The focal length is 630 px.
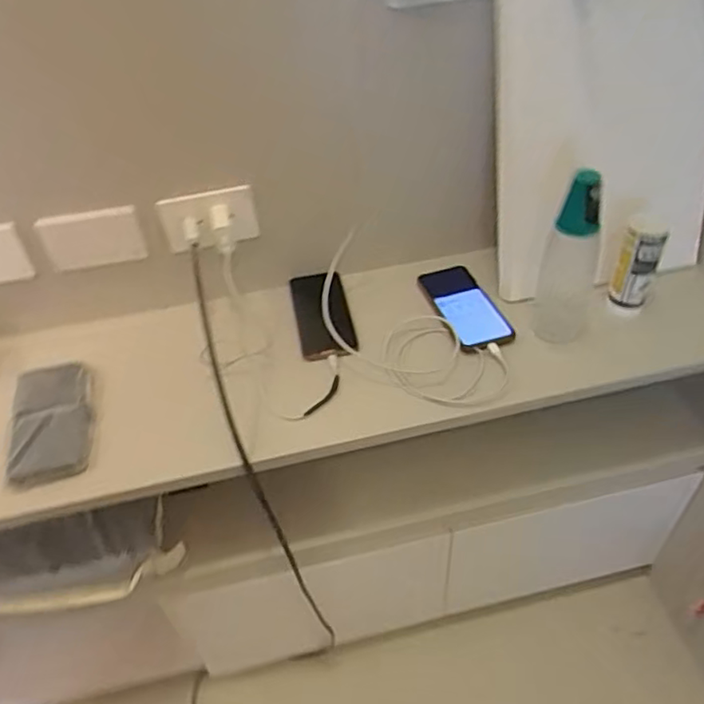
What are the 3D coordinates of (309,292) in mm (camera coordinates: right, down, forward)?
(-62, -86, 912)

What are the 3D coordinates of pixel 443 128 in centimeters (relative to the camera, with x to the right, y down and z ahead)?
(13.1, -31.9, 89.8)

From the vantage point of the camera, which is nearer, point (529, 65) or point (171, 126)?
point (529, 65)

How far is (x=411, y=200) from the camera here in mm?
1038

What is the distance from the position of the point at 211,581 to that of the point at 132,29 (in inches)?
29.04

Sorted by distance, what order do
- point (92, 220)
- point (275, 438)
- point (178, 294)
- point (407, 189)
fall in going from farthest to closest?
1. point (407, 189)
2. point (178, 294)
3. point (92, 220)
4. point (275, 438)

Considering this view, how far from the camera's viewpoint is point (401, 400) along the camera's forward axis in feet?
2.53

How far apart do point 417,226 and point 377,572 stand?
0.61 meters

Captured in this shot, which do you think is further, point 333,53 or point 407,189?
point 407,189

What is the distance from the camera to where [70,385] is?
790 millimetres

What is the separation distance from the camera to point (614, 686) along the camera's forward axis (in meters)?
1.42

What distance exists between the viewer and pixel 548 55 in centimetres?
75.8

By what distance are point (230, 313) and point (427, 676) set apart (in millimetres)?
1160

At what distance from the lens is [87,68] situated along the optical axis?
0.86 meters

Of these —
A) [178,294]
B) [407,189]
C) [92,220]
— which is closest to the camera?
[92,220]

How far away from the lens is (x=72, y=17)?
2.558ft

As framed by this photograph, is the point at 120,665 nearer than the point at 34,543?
No

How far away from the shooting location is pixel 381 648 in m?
1.64

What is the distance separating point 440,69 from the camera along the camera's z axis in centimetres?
80.3

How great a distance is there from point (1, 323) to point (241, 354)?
0.36 m

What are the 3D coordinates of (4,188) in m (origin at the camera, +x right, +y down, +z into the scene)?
(-0.430, -0.202, 0.776)

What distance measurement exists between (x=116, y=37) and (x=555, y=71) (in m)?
0.56

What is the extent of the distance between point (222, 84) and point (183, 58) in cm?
6.1
